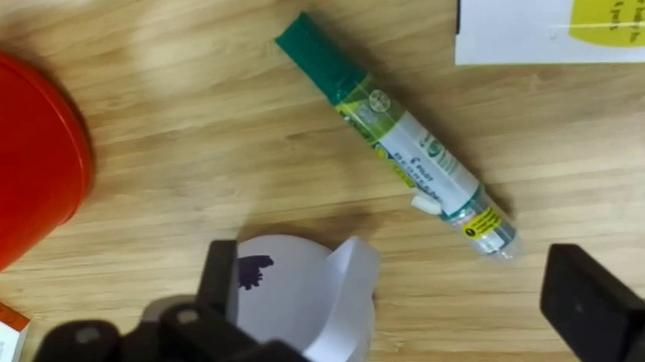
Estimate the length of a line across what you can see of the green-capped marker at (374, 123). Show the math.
Physical size: about 13.7 cm
Edges: (282, 33), (512, 257)
Size in the image = sqrt((512 - 282)^2 + (257 - 33)^2) = 321 px
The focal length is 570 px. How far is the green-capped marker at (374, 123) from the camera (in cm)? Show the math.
Depth = focal length * physical size / size in the image = 570 * 13.7 / 321 = 24.3 cm
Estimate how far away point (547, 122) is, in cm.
22.8
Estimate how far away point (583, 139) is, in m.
0.23
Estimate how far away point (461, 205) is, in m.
0.23
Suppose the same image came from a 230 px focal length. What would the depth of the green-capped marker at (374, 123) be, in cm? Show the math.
Depth = focal length * physical size / size in the image = 230 * 13.7 / 321 = 9.8 cm
